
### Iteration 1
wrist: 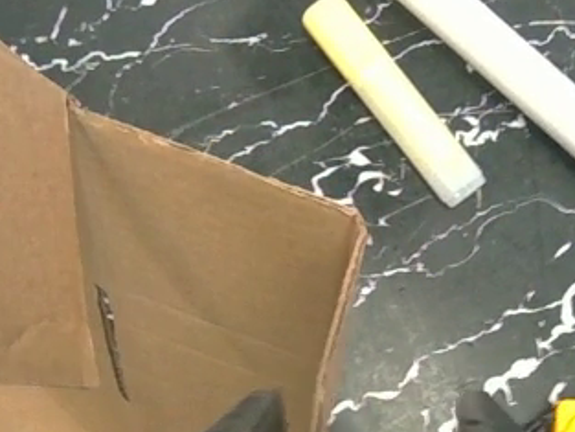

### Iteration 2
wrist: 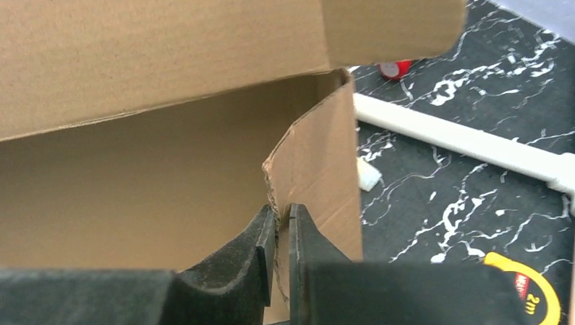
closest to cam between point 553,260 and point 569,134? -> Point 553,260.
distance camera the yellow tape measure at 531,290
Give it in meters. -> ~0.244 m.
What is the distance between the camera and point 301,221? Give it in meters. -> ~0.116 m.
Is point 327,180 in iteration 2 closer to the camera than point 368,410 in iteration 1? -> Yes.
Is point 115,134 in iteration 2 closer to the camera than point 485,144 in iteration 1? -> Yes.
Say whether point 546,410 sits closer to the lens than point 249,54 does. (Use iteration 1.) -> Yes.
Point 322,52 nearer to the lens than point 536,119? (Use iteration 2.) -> Yes.
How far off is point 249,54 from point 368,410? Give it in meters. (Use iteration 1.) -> ~0.184 m.
